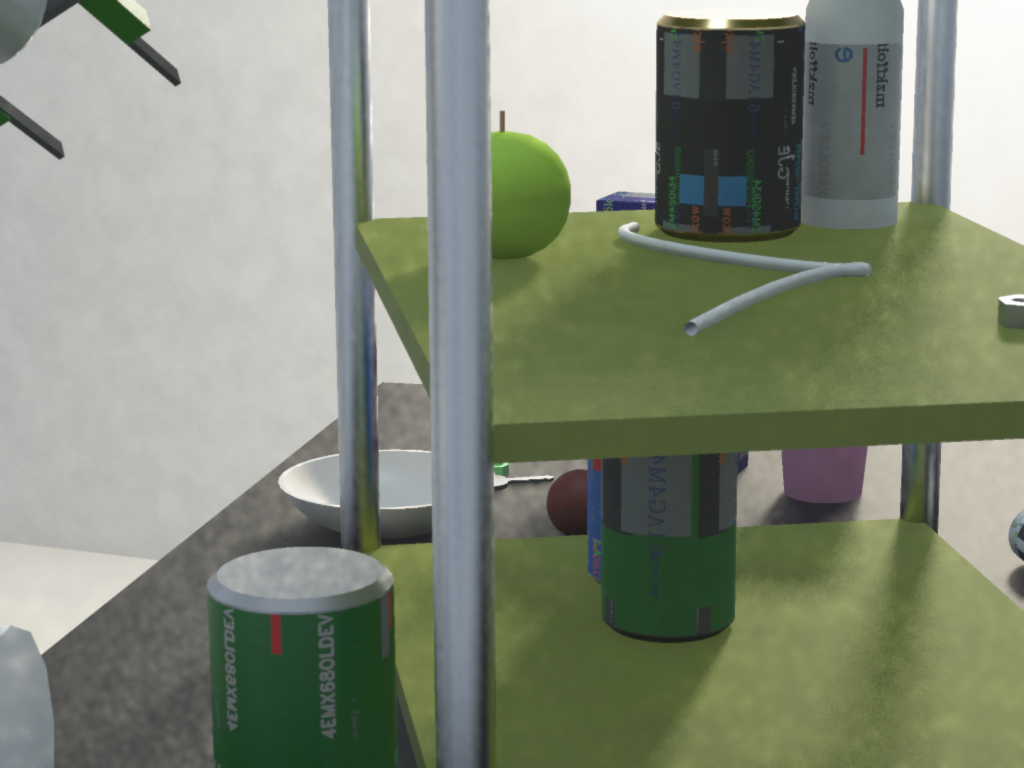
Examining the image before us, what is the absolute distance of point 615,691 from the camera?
3.449ft

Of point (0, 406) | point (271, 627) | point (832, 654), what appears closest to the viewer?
point (271, 627)

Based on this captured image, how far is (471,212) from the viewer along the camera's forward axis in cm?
77.1

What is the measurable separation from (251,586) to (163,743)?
164mm

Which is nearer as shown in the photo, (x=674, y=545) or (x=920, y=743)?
(x=920, y=743)

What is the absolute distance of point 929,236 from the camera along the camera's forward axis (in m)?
1.16

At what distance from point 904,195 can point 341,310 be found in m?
2.32

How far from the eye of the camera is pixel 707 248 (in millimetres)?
1098

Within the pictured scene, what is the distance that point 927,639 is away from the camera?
111.6 cm

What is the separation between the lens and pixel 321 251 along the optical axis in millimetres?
3809

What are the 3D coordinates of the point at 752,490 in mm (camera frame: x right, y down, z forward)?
(148, 65, 1418)

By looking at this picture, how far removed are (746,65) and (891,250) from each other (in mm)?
114

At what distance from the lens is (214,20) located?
3.79 m

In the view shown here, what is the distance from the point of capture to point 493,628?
813mm

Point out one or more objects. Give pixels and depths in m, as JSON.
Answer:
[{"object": "can", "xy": [669, 545], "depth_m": 1.097}]

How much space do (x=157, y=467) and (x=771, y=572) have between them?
2901 mm

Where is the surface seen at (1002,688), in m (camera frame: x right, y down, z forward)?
(0.223, 0.139, 1.052)

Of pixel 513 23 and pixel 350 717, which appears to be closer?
pixel 350 717
